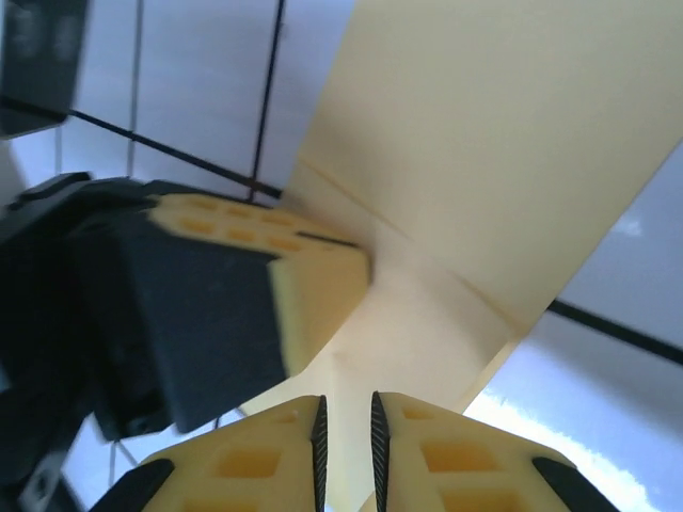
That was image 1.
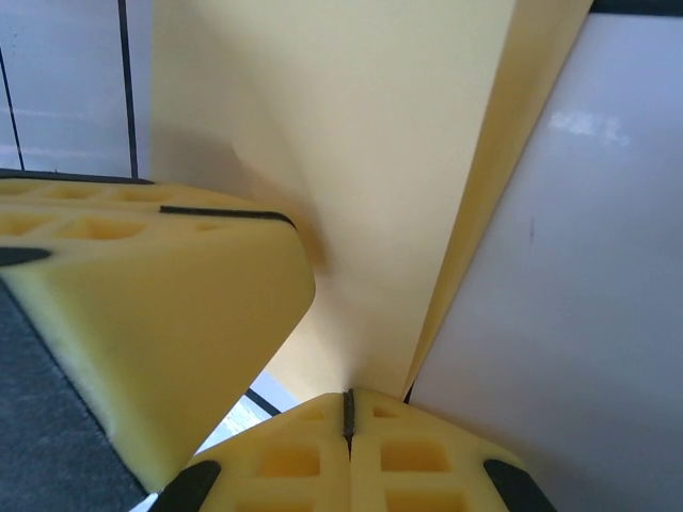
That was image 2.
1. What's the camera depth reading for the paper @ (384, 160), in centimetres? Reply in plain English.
The distance between the lens and the paper @ (384, 160) is 6.6 cm.
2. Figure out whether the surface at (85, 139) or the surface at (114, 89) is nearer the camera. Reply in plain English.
Between the surface at (114, 89) and the surface at (85, 139), the one that comes first in depth is the surface at (114, 89).
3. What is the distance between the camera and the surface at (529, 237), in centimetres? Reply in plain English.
Measured from the camera, the surface at (529, 237) is 6.2 cm away.
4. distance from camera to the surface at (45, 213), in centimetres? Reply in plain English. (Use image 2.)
As far as I can tell, the surface at (45, 213) is 6.1 cm from the camera.
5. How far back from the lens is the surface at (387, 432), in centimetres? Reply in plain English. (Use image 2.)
Along the camera's viewing axis, the surface at (387, 432) is 7.1 cm out.
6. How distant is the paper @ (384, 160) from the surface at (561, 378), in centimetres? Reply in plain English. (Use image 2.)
The distance separating the surface at (561, 378) and the paper @ (384, 160) is roughly 4.4 cm.
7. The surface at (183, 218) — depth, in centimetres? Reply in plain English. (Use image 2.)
Measured from the camera, the surface at (183, 218) is 6.5 cm away.
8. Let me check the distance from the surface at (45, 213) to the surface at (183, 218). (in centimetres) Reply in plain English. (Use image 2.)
Between the surface at (45, 213) and the surface at (183, 218), the distance is 1.9 cm.
